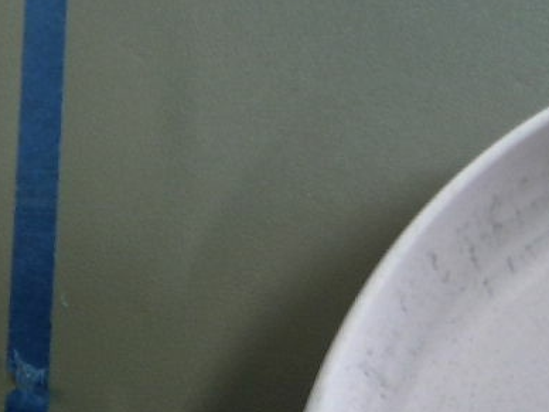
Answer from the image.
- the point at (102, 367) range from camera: 15.8 centimeters
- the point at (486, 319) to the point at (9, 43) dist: 13.1 centimeters
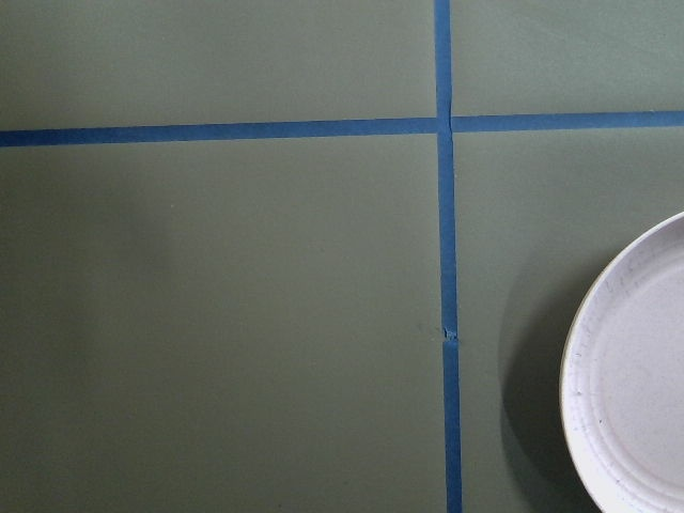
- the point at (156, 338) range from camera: 31.6 centimeters
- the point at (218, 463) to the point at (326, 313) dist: 11.9 centimeters
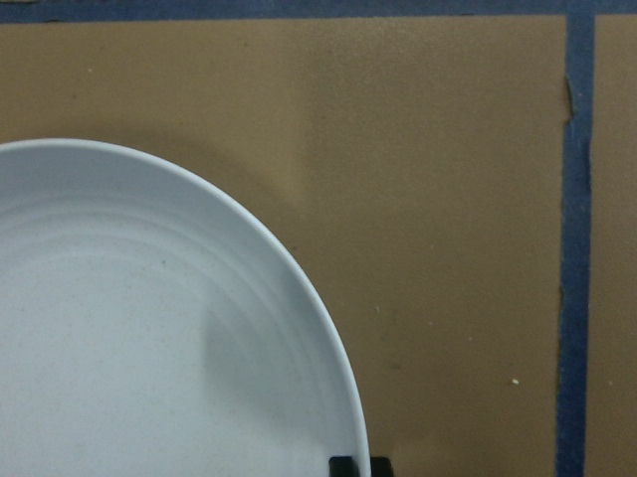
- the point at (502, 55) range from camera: 17.2 centimeters
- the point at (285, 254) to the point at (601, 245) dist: 11.4 centimeters
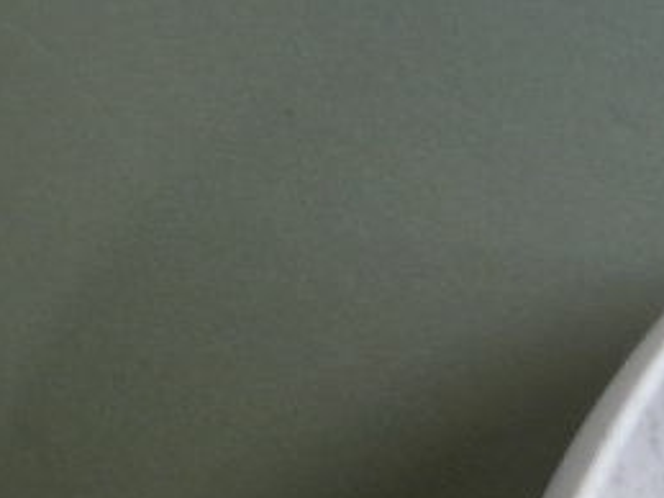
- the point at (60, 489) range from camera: 18.8 centimeters
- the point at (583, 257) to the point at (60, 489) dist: 9.6 centimeters
